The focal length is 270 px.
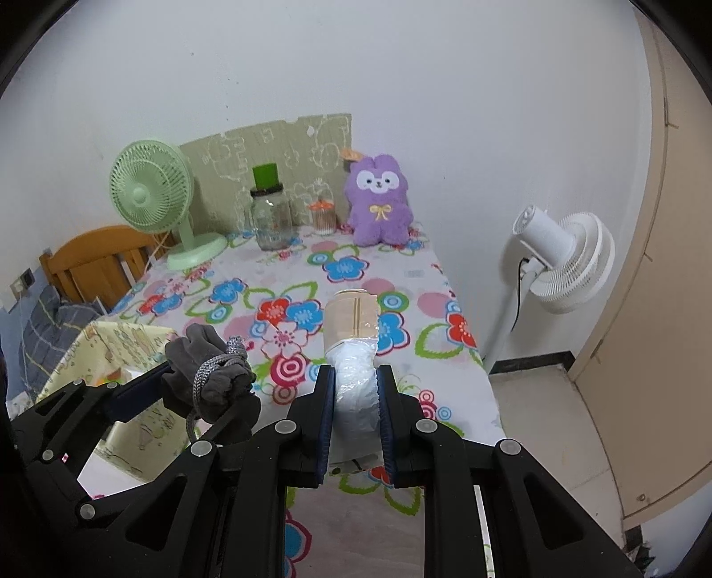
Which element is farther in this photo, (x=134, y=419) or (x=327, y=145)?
(x=327, y=145)

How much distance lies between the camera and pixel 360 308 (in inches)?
5.32

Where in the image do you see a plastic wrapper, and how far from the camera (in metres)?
(354, 329), 0.128 metres

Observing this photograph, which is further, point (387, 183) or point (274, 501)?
point (387, 183)

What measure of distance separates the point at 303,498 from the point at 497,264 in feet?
2.599

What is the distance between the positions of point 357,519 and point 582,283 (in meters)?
0.604

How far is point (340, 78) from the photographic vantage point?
45.9 cm

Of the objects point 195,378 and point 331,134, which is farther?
point 331,134

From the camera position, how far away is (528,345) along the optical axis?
39.44 inches

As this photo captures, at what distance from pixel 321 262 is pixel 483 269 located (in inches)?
20.35

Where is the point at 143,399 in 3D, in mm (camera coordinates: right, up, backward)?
(-115, -52, -111)

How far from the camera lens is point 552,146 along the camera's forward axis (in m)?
0.510

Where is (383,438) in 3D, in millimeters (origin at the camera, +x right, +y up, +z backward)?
(11, -47, -88)

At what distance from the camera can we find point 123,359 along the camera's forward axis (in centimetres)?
27.8

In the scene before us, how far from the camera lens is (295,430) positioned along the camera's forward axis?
0.247 feet

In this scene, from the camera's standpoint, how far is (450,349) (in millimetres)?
328

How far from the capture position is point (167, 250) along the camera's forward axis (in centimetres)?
67.2

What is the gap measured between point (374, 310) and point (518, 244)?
2.534ft
